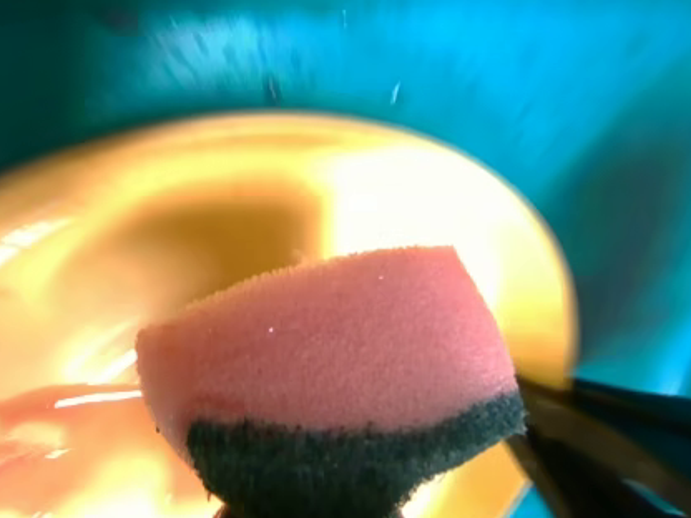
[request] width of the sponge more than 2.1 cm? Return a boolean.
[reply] True
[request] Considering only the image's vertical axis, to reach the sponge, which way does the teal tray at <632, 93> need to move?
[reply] down
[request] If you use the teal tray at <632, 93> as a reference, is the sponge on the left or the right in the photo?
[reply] left
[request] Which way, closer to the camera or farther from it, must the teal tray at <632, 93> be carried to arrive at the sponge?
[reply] closer
